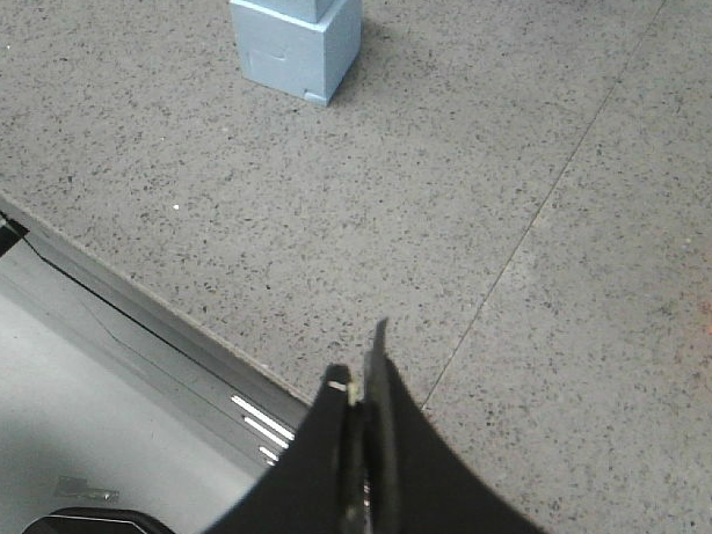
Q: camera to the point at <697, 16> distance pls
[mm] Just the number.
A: 434
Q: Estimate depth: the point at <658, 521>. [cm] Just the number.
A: 26.4
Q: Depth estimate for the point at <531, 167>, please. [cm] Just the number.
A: 35.7
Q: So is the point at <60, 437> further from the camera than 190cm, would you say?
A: no
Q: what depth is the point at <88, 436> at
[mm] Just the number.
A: 1124
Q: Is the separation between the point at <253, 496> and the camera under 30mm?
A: no
